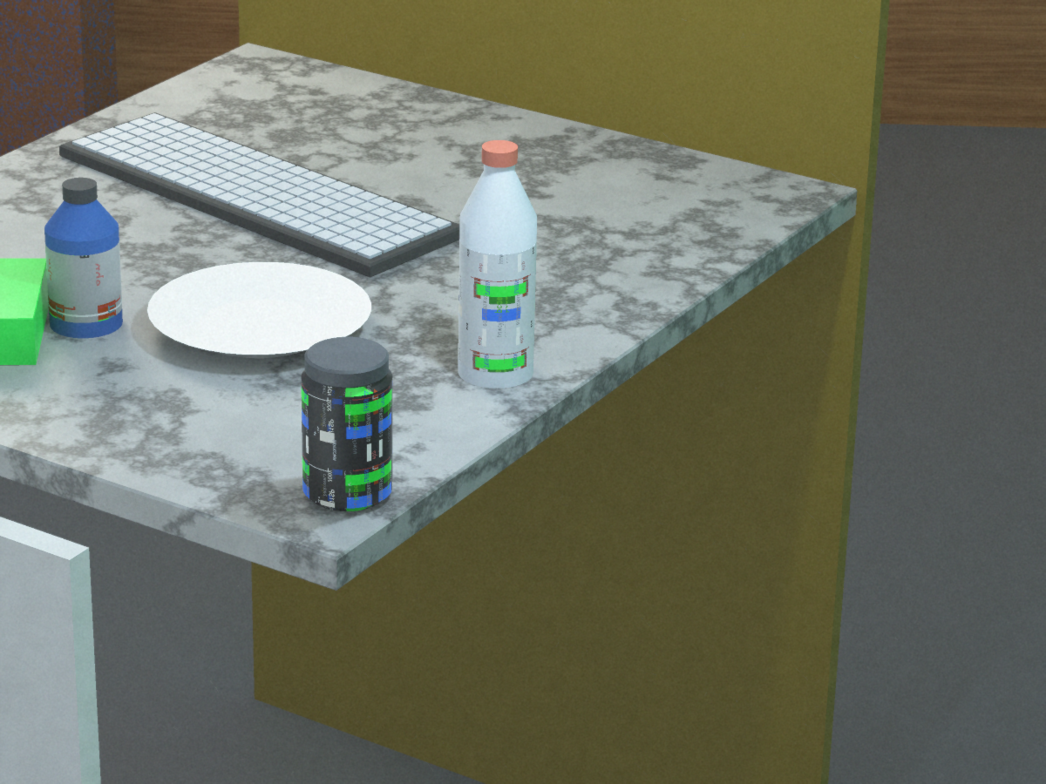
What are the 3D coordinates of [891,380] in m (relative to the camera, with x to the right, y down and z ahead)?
(0.565, -0.018, 4.557)

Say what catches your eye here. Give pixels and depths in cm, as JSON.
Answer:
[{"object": "keyboard", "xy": [263, 193], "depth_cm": 287.7}, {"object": "jar", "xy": [347, 423], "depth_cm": 229.7}]

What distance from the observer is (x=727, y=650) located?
10.727 feet

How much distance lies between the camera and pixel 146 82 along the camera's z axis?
5.538m

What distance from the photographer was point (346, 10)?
3.223 m

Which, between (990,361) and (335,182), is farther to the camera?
(990,361)

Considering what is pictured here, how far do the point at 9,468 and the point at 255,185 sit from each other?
0.556m

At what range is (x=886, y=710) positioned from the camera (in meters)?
3.707

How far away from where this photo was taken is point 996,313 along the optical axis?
4.788m

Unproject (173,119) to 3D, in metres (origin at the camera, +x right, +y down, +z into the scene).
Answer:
(-0.359, -0.280, 3.057)

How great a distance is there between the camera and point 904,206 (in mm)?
5182

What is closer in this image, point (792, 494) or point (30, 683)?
point (30, 683)

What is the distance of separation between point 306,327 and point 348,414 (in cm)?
35.4

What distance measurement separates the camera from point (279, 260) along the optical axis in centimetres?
277.6

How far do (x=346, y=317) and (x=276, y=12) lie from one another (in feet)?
2.434

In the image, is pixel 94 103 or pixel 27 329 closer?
pixel 27 329

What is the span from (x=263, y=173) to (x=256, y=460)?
58.2 cm

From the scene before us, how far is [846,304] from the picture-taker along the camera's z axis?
9.910ft
